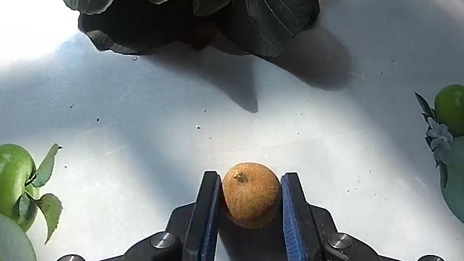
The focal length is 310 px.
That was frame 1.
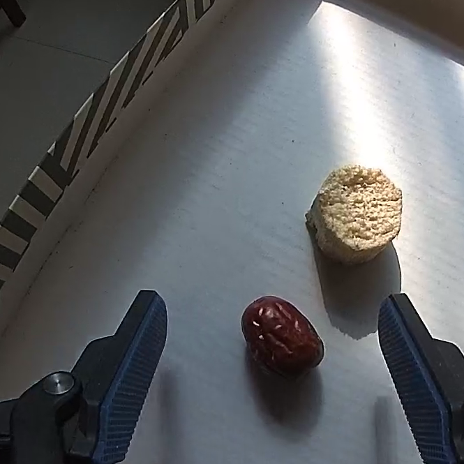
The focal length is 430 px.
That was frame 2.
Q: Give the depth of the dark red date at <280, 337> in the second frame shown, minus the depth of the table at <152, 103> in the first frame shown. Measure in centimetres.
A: -2.4 cm
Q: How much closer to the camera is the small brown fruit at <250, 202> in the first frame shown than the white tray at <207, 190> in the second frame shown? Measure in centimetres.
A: 4.3 cm
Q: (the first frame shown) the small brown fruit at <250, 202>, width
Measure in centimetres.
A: 2.1 cm
